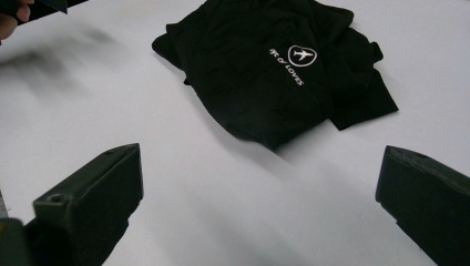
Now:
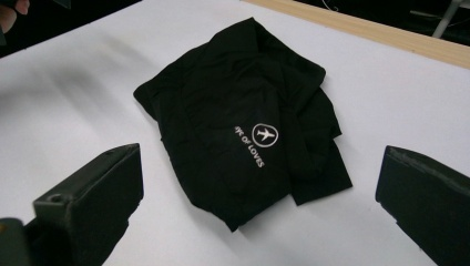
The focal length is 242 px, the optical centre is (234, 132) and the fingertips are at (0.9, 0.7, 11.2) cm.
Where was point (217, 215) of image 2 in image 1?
[256, 133]
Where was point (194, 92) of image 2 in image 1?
[221, 25]
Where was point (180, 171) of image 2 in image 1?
[209, 100]
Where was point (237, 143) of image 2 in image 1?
[273, 64]
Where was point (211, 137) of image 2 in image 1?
[243, 62]
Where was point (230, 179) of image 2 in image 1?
[268, 97]
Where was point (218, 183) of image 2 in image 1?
[255, 102]
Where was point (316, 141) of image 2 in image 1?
[359, 60]
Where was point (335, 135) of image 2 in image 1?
[377, 59]
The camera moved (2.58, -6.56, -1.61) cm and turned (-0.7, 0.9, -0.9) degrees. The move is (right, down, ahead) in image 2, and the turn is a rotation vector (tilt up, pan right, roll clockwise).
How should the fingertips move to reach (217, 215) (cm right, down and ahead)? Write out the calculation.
In image 1: (256, 133)
Lens distortion: small
Corrected for the turn = (256, 133) rotated by (0.7, -0.9, 0.9) degrees = (252, 130)
Shift in y = 130 - 215 = -85 px
Pixels from centre = 130 - 132 = -2 px
Depth = (focal length * move down - pixels from centre * move ahead) / shift = (242 * (-6.56) - (-2) * (-1.61)) / (-85) = (-1587.52 - 3.22) / (-85) = -1590.74 / (-85) = 18.7 cm
Right of the camera = (x - centre x) * depth / focal length = (217 - 234) * 18.7 / 242 = -1.3 cm
Down from the camera = (y - centre y) * depth / focal length = (215 - 132) * 18.7 / 242 = 6.4 cm
Offset = (right, down, depth) - fingertips = (-1.3, 6.4, 18.7) - (0.9, 0.7, 11.2) = (-2.2, 5.7, 7.5) cm
Between the fingers? no
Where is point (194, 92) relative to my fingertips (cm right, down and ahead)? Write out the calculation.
In image 1: (221, 25)
Lens distortion: small
Corrected for the turn = (221, 25) rotated by (0.7, -0.9, 0.9) degrees = (219, 21)
Shift in y = 21 - 92 = -71 px
Pixels from centre = 21 - 132 = -111 px
Depth = (focal length * move down - pixels from centre * move ahead) / shift = (242 * (-6.56) - (-111) * (-1.61)) / (-71) = (-1587.52 - 178.71) / (-71) = -1766.23 / (-71) = 24.9 cm
Right of the camera = (x - centre x) * depth / focal length = (194 - 234) * 24.9 / 242 = -4.1 cm
Down from the camera = (y - centre y) * depth / focal length = (92 - 132) * 24.9 / 242 = -4.1 cm
Offset = (right, down, depth) - fingertips = (-4.1, -4.1, 24.9) - (0.9, 0.7, 11.2) = (-5.0, -4.8, 13.7) cm
Between the fingers? no
